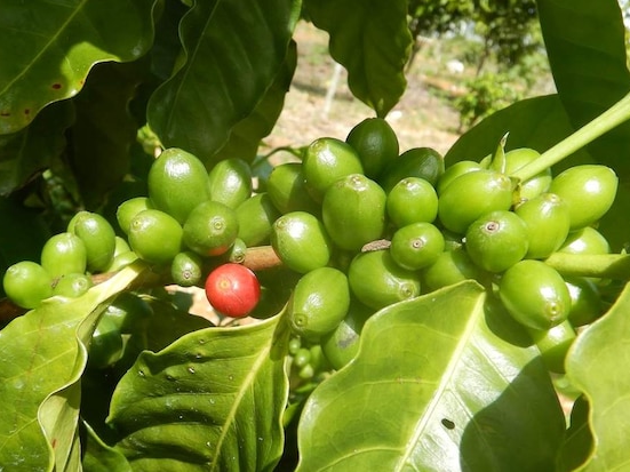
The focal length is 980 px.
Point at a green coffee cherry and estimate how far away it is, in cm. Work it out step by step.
Pixel: (353, 212)
Opposite edges: (352, 249), (356, 174)
Span in the image = sqrt((356 - 352)**2 + (249 - 174)**2) = 75 px
Real span ~ 1.5 cm
Depth = focal length * real span / span in the image = 980 * 1.5 / 75 = 19.6 cm
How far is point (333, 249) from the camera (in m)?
0.212
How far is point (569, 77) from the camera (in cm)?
25.7
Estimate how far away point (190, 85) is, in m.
0.260
